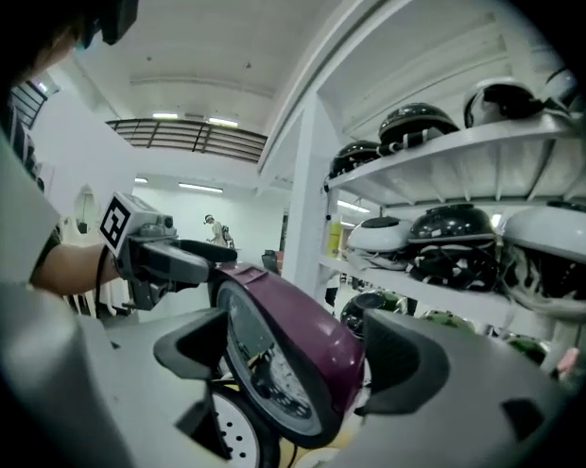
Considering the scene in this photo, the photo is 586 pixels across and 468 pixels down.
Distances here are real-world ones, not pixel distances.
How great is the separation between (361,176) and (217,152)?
345.8 cm

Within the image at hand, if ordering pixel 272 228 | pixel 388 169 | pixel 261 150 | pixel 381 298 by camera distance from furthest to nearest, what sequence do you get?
pixel 272 228 → pixel 261 150 → pixel 381 298 → pixel 388 169

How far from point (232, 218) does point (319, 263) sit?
379.6 centimetres

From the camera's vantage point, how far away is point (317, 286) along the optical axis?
79.0 cm

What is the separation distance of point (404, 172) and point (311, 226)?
0.524 metres

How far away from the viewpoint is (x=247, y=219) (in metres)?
4.171

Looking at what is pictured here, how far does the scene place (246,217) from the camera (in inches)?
163.69

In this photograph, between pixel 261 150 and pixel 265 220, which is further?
pixel 265 220

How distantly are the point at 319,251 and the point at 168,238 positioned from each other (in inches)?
27.51

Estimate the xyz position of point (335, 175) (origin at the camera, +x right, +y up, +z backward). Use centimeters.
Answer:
(22.3, 31.1, -71.7)

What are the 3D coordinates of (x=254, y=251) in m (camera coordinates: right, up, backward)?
(-1.173, -0.534, -4.265)

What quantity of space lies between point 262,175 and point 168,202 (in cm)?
281.1

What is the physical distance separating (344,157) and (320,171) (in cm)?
22.4

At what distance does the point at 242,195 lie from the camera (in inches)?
161.95

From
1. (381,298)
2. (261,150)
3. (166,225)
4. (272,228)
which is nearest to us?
(166,225)

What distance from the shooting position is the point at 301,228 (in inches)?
31.07

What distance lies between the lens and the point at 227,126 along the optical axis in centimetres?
283.4

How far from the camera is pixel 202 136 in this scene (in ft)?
8.681

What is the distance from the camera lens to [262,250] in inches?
172.30

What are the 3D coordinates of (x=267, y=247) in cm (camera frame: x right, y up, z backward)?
(-79.5, -43.5, -446.8)

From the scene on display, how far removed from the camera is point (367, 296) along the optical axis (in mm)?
731

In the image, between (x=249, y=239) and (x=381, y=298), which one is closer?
(x=381, y=298)
